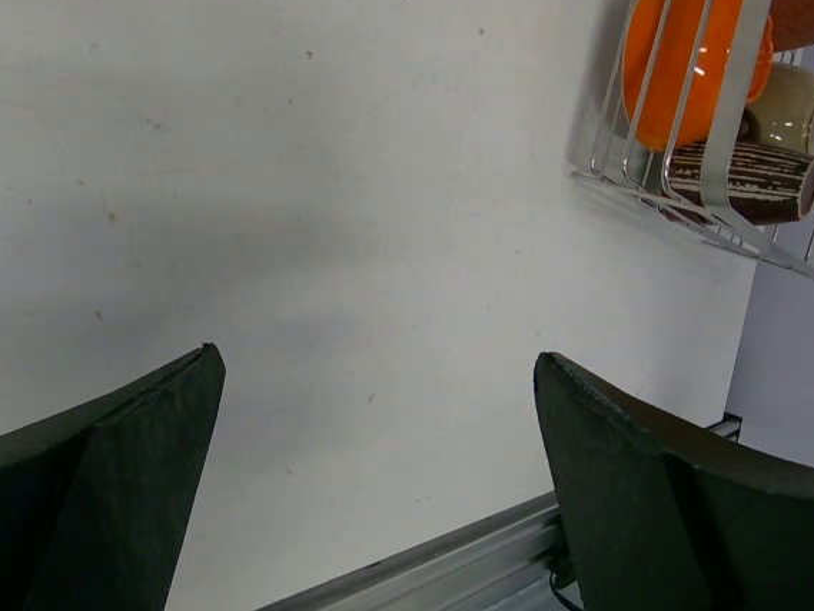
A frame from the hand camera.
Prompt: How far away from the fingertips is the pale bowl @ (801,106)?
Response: Close to 0.435 meters.

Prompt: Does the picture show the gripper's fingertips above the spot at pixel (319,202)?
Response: No.

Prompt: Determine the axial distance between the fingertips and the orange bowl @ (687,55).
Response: It's 0.242 meters.

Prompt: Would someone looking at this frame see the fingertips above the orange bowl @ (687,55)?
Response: No.

